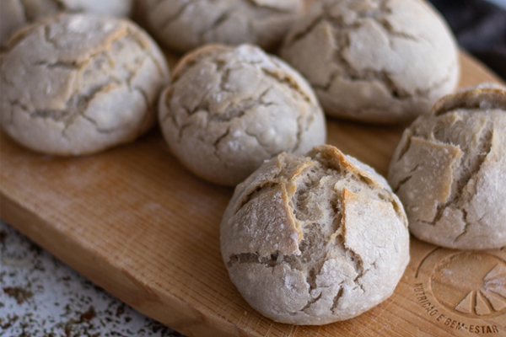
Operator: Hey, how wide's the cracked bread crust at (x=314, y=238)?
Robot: 80 mm.
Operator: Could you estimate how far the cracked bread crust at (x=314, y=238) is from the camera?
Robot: 275 mm.
